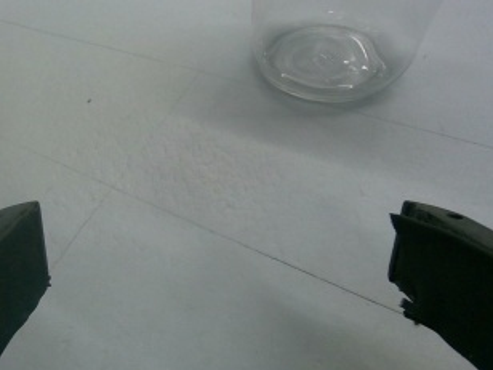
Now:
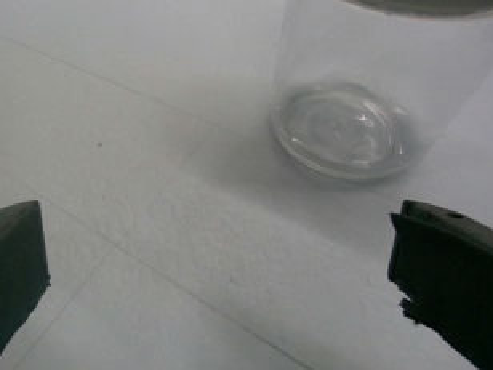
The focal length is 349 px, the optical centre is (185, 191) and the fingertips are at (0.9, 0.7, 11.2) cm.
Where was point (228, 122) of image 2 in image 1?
[213, 67]
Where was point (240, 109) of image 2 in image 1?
[224, 54]
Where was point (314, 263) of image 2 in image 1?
[307, 182]
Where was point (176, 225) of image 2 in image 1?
[170, 162]
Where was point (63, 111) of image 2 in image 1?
[50, 75]
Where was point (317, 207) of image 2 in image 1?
[307, 132]
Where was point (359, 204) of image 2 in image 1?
[347, 124]
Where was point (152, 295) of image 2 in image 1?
[152, 226]
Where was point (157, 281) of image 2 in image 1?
[156, 213]
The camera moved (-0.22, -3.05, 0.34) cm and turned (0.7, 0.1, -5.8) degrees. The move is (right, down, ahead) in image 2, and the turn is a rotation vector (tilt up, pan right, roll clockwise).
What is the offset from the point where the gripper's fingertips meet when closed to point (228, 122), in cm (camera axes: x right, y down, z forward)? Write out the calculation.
In image 1: (213, 67)
Lens distortion: small
Corrected for the turn = (213, 67) rotated by (-0.7, -0.1, 5.8) degrees = (224, 75)
Disparity in y = 75 - 122 = -47 px
Pixels from centre = 75 - 191 = -116 px
Depth = (focal length * move down - pixels from centre * move ahead) / disparity = (349 * (-3.05) - (-116) * 0.34) / (-47) = (-1064.45 - (-39.44)) / (-47) = -1025.01 / (-47) = 21.8 cm
Right of the camera = (x - centre x) * depth / focal length = (228 - 185) * 21.8 / 349 = 2.7 cm
Down from the camera = (y - centre y) * depth / focal length = (122 - 191) * 21.8 / 349 = -4.3 cm
From the fingertips = (right, down, depth) - fingertips = (2.7, -4.3, 21.8) - (0.9, 0.7, 11.2) = (1.8, -5.0, 10.6) cm
Between the fingers? no
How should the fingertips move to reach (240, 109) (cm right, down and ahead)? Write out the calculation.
In image 1: (224, 54)
Lens distortion: small
Corrected for the turn = (224, 54) rotated by (-0.7, -0.1, 5.8) degrees = (237, 63)
Disparity in y = 63 - 109 = -46 px
Pixels from centre = 63 - 191 = -128 px
Depth = (focal length * move down - pixels from centre * move ahead) / disparity = (349 * (-3.05) - (-128) * 0.34) / (-46) = (-1064.45 - (-43.52)) / (-46) = -1020.93 / (-46) = 22.2 cm
Right of the camera = (x - centre x) * depth / focal length = (240 - 185) * 22.2 / 349 = 3.5 cm
Down from the camera = (y - centre y) * depth / focal length = (109 - 191) * 22.2 / 349 = -5.2 cm
From the fingertips = (right, down, depth) - fingertips = (3.5, -5.2, 22.2) - (0.9, 0.7, 11.2) = (2.6, -5.9, 11.0) cm
Between the fingers? no
